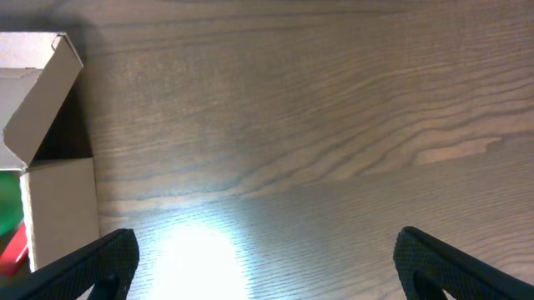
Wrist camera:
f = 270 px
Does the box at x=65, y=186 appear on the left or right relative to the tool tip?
Left.
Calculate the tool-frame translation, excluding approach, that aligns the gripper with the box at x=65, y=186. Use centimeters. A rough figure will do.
20 centimeters left, 7 centimeters down.
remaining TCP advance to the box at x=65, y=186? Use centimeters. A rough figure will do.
~15 centimeters.
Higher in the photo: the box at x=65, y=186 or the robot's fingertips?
The box at x=65, y=186.
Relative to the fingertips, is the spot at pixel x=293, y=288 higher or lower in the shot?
Lower.
